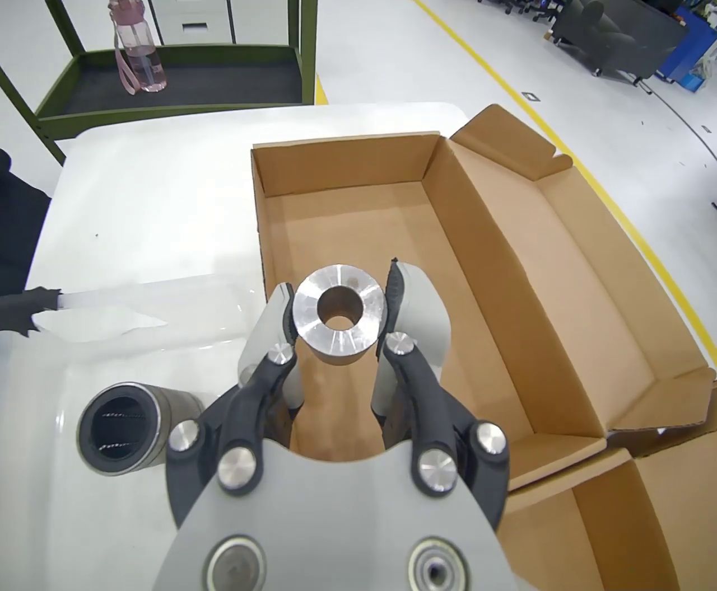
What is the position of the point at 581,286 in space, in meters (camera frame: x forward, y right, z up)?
(0.270, 0.245, -0.005)

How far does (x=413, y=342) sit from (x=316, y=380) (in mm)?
161

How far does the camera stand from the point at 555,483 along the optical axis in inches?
5.91

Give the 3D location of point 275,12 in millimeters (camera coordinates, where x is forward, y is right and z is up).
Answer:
(1228, -362, 1318)

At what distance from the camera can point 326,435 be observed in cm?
21.0

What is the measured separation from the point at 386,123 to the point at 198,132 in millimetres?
268

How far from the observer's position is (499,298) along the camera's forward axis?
0.806 feet

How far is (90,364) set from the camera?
0.22 m

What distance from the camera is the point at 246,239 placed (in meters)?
0.29

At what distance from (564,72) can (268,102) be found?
8.490ft

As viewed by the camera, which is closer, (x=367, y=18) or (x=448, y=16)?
(x=367, y=18)

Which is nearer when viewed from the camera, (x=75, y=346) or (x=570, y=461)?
(x=570, y=461)

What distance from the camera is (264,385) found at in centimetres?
7.8

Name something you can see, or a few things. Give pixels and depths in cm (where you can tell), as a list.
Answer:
- dark cylindrical bearing (120, 427): 16.0 cm
- pink bottle (140, 53): 62.5 cm
- silver metal ring (361, 330)
- green cart (173, 86): 70.6 cm

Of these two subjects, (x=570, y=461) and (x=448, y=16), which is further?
(x=448, y=16)

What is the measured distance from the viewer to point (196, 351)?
0.23 metres

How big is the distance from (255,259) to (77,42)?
1001 millimetres

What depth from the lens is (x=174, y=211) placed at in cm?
30.0
